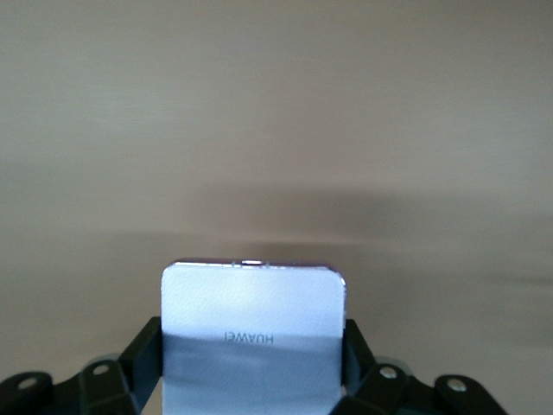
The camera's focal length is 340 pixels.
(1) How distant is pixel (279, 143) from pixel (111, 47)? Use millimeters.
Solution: Roughly 122 millimeters
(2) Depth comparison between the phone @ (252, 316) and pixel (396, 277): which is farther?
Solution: Pixel (396, 277)
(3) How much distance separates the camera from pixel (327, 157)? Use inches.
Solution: Roughly 8.8 inches
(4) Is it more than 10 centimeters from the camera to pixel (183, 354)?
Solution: Yes
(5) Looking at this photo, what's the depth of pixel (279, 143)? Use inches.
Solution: Roughly 8.7 inches
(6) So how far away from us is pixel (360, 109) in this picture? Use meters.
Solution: Roughly 0.222 meters
